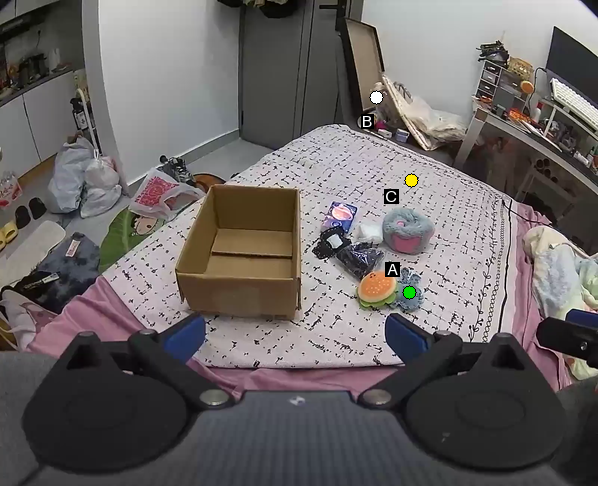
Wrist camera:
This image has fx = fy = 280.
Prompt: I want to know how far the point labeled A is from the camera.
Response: 398 millimetres

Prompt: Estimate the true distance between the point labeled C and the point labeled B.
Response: 557 millimetres

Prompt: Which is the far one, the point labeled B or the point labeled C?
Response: the point labeled B

